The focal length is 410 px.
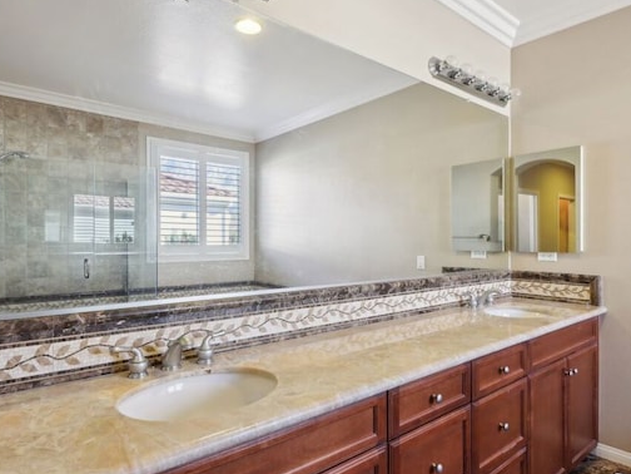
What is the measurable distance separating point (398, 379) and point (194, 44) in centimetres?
138

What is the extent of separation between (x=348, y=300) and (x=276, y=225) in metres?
0.48

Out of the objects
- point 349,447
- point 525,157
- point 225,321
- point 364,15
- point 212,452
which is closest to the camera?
point 212,452

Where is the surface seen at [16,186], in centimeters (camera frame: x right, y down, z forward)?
(-86, -15, 122)

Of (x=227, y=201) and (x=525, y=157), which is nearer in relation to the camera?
(x=227, y=201)

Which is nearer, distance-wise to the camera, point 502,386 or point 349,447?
point 349,447

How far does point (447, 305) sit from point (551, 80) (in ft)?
5.32

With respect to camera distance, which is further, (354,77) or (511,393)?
(354,77)

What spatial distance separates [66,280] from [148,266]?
0.24 m

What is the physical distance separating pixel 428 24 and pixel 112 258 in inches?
80.4

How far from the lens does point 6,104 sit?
121 centimetres

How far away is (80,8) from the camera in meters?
1.34

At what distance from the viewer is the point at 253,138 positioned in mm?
1741

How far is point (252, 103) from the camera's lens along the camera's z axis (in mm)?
1754

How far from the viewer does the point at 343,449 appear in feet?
3.65

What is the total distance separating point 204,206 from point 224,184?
126mm

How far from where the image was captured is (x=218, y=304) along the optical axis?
4.90 ft

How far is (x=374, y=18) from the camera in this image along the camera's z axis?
2.05 meters

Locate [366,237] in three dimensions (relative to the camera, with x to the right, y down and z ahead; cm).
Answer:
(27, 0, 219)

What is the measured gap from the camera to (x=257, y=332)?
1.59m

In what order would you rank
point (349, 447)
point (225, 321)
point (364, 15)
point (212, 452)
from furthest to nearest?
point (364, 15), point (225, 321), point (349, 447), point (212, 452)

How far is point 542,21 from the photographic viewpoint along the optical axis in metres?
2.64

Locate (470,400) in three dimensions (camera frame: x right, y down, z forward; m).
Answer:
(0.58, 0.61, 1.52)
